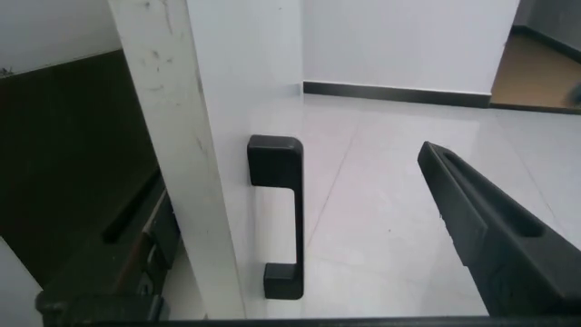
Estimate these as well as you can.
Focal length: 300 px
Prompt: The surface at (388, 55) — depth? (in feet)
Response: 4.9

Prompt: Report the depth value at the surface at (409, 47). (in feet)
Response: 4.7

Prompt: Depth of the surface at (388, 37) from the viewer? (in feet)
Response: 4.7

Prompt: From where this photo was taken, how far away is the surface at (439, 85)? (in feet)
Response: 4.9

